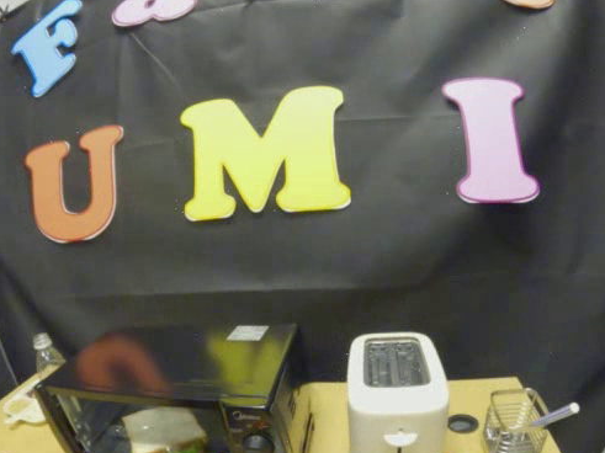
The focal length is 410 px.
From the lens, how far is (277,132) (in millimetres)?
798

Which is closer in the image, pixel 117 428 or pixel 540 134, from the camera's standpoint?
pixel 117 428

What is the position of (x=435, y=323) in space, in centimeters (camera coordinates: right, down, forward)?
(26.8, 21.2, 74.0)

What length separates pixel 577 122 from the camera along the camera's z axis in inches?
26.27

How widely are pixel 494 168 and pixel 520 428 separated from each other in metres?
0.538

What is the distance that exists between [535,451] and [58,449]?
77.2cm

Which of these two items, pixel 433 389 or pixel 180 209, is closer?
pixel 433 389

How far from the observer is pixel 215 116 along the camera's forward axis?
81.9 cm

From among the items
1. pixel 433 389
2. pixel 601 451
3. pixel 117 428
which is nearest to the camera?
pixel 433 389

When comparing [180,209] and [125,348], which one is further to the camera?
[180,209]

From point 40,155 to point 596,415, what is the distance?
5.376ft

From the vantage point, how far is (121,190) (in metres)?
0.851

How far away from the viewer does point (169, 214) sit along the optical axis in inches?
32.90

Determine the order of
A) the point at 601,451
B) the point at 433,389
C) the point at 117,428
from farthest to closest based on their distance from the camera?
the point at 601,451 → the point at 117,428 → the point at 433,389

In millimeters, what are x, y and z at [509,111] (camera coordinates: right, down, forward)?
(403, -287, 692)

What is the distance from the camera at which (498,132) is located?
698 mm

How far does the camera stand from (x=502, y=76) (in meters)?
0.696

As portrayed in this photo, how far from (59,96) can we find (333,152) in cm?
74.5

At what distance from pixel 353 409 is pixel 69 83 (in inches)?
41.90

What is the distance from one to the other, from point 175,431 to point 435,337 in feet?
1.763

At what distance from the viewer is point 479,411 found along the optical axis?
0.526m

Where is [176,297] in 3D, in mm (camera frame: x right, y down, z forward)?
(-281, 169, 837)

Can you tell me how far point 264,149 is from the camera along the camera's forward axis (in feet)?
2.639
